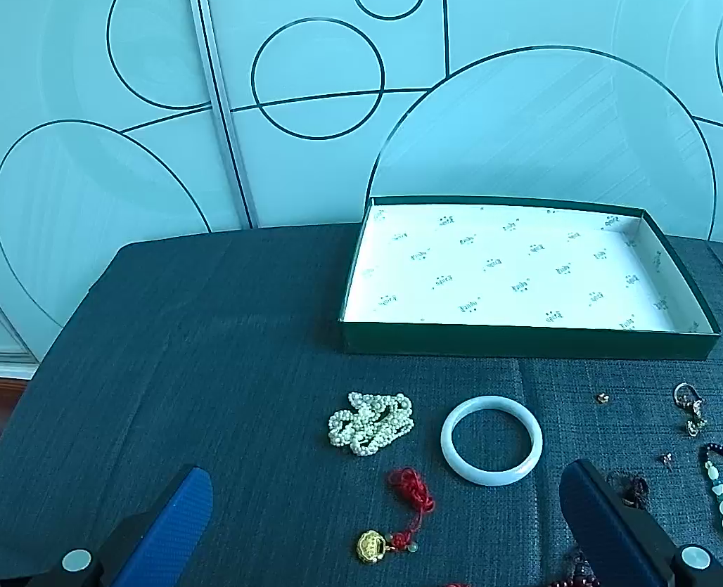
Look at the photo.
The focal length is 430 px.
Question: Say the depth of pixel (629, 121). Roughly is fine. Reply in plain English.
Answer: Pixel (629, 121) lies at roughly 41 centimeters from the camera.

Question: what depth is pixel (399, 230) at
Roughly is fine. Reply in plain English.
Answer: The distance from the camera to pixel (399, 230) is 48 centimeters.

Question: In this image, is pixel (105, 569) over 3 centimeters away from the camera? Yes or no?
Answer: Yes.

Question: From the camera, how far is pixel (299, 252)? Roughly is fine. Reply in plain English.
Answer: The estimated depth of pixel (299, 252) from the camera is 48 centimeters.

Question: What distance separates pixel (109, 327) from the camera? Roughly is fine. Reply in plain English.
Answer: The depth at pixel (109, 327) is 42 centimeters.

